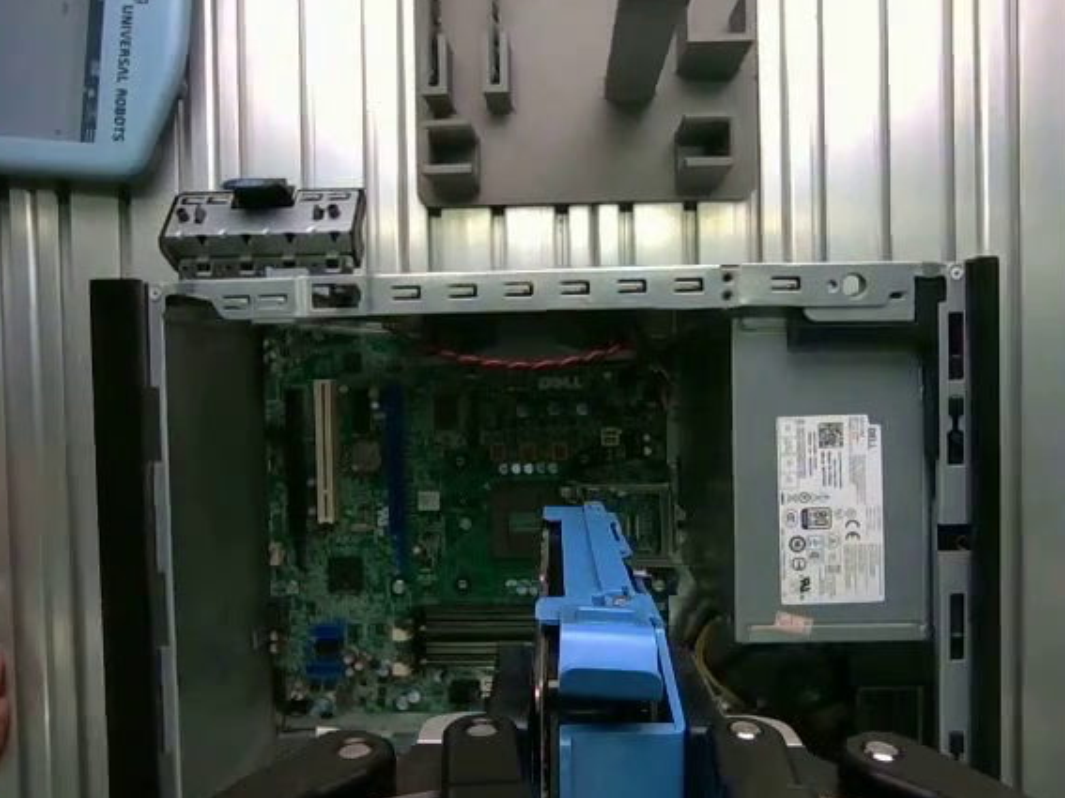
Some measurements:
To fit around the white sticker near (x=829, y=455), the fingers should spread 41mm.
The white sticker near (x=829, y=455) has a depth from the camera of 302mm.
In the real world, the longest dimension of the white sticker near (x=829, y=455) is about 77mm.
